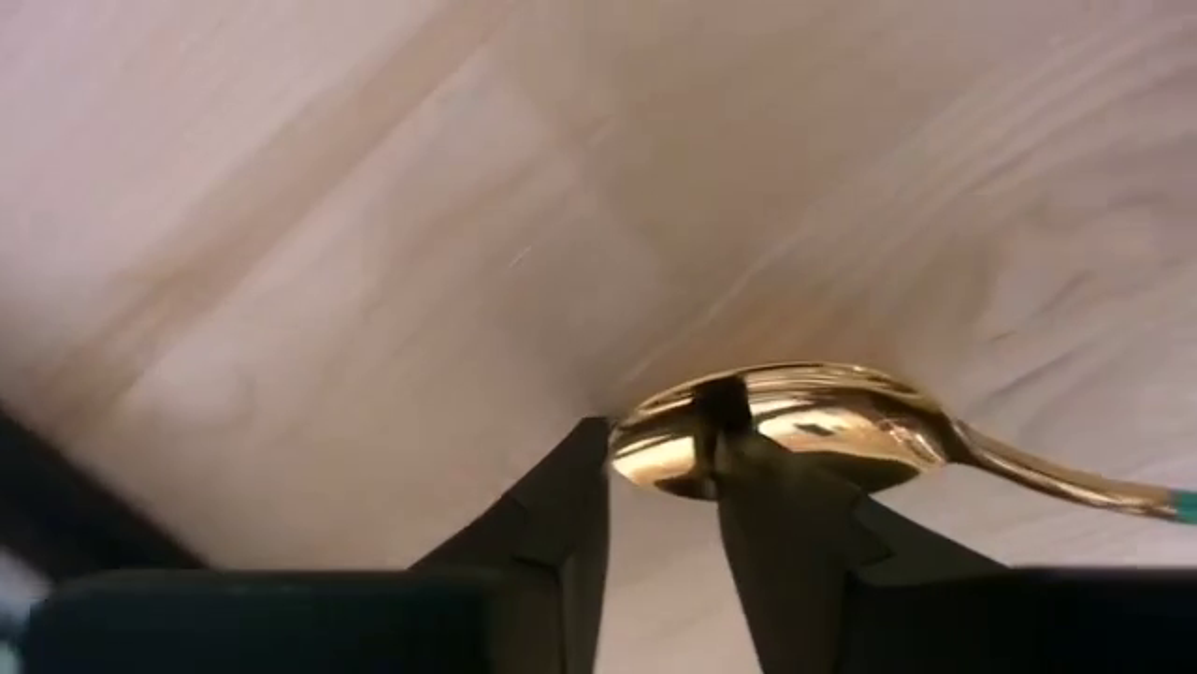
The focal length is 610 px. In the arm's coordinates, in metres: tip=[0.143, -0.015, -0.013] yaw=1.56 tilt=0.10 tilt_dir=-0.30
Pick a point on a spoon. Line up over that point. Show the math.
Spoon: pixel (823, 422)
Going straight down, the gripper lands at: (659, 449)
Gap right in the image ≈ 0.026 m
Gap up in the image ≈ 0.010 m
Image right, in the arm's axes = (cos(yaw), sin(yaw)) = (cos(1.56), sin(1.56)) = (0.011, 1.000)
Image up, in the arm's axes = (-sin(yaw), cos(yaw)) = (-1.000, 0.011)
Move = gap right · image right + gap up · image up = 0.026 · (0.011, 1.000) + 0.010 · (-1.000, 0.011) = (-0.010, 0.026) m
New position = tip + move = (0.143, -0.015) + (-0.010, 0.026) = (0.133, 0.011) m
Length of the move = √((-0.010)² + 0.026²) = 0.028 m
Already lined up (within 0.02 m)? 0.028 ≥ 0.02, so no
